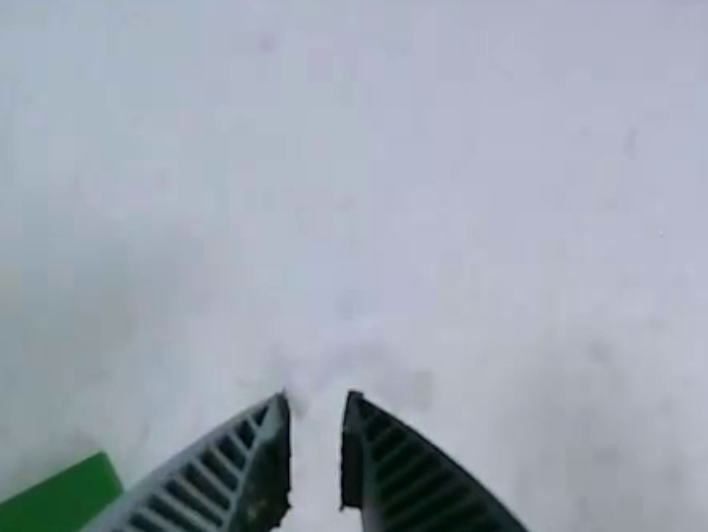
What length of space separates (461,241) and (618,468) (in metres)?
0.076

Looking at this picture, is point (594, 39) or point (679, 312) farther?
point (594, 39)

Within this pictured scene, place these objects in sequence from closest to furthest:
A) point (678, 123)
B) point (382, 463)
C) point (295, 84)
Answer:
point (382, 463)
point (295, 84)
point (678, 123)

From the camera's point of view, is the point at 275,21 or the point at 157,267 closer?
the point at 157,267

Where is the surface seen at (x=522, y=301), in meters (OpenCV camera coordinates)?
(0.048, 0.010, 0.211)

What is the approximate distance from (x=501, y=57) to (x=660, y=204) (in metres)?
0.067

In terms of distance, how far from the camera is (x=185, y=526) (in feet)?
0.305

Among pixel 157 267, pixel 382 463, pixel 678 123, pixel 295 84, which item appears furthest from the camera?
pixel 678 123

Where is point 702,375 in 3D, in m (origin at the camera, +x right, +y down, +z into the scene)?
(0.101, 0.032, 0.216)

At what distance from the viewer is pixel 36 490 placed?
0.161 m

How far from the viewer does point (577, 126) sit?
0.233 metres

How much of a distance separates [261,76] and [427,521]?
0.154m

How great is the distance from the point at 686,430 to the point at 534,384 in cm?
4.7

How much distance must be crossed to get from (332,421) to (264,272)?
0.044 meters

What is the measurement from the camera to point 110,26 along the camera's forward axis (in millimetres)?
210

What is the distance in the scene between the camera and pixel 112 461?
17.4 centimetres

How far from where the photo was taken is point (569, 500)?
0.196 metres

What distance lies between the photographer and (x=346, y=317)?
7.80 inches

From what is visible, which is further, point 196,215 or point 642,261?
point 642,261

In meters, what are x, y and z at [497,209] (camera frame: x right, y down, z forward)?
(0.042, -0.017, 0.218)

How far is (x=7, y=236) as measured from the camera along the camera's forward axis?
186 mm

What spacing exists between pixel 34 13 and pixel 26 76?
20 millimetres

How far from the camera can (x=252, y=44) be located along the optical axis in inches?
8.58
